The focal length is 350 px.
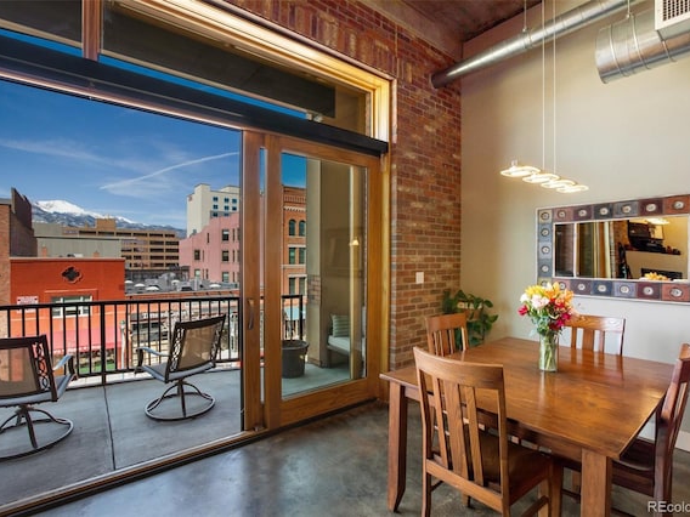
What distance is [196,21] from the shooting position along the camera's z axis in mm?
2462

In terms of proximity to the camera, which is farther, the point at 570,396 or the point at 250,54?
the point at 250,54

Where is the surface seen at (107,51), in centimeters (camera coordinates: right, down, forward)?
(-153, -133, 223)

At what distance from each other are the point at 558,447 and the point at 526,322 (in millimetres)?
2447

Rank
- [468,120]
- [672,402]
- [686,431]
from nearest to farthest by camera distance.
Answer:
1. [672,402]
2. [686,431]
3. [468,120]

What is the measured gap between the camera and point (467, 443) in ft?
5.78

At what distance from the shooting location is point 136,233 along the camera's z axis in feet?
13.4

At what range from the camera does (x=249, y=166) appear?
2.69 metres

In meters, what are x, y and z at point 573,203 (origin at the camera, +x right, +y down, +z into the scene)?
(2.10, -0.51, 3.28)

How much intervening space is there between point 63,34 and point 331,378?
3.19 meters

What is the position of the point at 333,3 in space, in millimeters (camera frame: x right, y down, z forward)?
(-101, -2144, 2944)

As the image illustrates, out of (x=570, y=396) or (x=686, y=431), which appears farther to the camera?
(x=686, y=431)

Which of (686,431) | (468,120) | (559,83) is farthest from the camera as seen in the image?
(468,120)

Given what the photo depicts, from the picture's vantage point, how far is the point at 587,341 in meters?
2.62

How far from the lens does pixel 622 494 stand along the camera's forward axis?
7.18ft

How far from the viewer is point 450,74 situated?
364 centimetres

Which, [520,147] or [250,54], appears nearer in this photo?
[250,54]

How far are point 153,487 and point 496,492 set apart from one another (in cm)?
201

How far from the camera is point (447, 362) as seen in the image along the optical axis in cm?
149

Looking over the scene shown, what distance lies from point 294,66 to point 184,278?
2.79 m

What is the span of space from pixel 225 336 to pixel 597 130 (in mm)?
4499

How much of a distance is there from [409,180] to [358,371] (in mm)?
2000

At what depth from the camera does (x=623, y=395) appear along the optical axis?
173 cm
